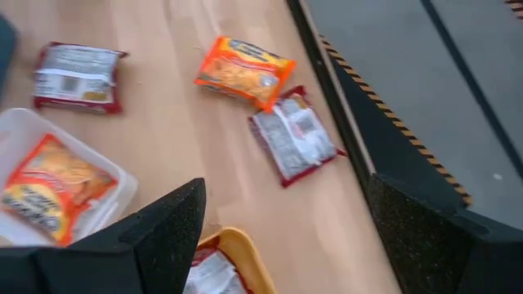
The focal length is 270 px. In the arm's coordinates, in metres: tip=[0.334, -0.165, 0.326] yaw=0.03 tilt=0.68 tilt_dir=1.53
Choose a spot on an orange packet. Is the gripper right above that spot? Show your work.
Orange packet: pixel (243, 72)
Going straight down, the gripper lands at: (255, 222)
Offset right in the picture ≈ -0.024 m
Offset up in the picture ≈ 0.238 m
Picture right, in the arm's axes = (cos(yaw), sin(yaw)) = (cos(0.03), sin(0.03)) = (1.000, 0.030)
Picture up, in the arm's axes = (-sin(yaw), cos(yaw)) = (-0.030, 1.000)
Move = offset right × picture right + offset up × picture up = -0.024 × (1.000, 0.030) + 0.238 × (-0.030, 1.000) = (-0.031, 0.237) m
Target = tip + move = (0.334, -0.165) + (-0.031, 0.237) = (0.303, 0.072) m
Distance to move = √((-0.031)² + 0.237²) = 0.239 m
Lined up (within 0.02 m)? 0.239 ≥ 0.02, so no
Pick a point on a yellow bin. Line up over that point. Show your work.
Yellow bin: pixel (237, 245)
Going straight down, the gripper lands at: (255, 222)
Offset right in the picture ≈ -0.027 m
Offset up in the picture ≈ -0.032 m
Picture right, in the arm's axes = (cos(yaw), sin(yaw)) = (cos(0.03), sin(0.03)) = (1.000, 0.030)
Picture up, in the arm's axes = (-sin(yaw), cos(yaw)) = (-0.030, 1.000)
Move = offset right × picture right + offset up × picture up = -0.027 × (1.000, 0.030) + (-0.032) × (-0.030, 1.000) = (-0.026, -0.033) m
Target = tip + move = (0.334, -0.165) + (-0.026, -0.033) = (0.308, -0.198) m
Distance to move = √((-0.026)² + (-0.033)²) = 0.042 m
Lined up already (within 0.02 m)? 0.042 ≥ 0.02, so no
